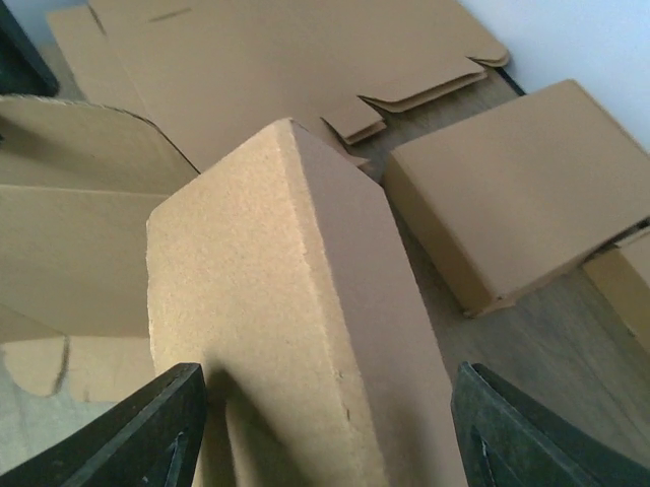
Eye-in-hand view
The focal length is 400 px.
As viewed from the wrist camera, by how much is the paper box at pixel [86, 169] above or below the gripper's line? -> Go 3.9 cm up.
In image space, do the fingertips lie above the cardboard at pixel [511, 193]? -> No.
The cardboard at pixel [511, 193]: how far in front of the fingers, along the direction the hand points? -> Approximately 31.2 cm.
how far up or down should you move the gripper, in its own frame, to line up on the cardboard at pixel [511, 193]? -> Move 5.1 cm down.
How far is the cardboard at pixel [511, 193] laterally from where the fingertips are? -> My estimate is 18.4 cm right.
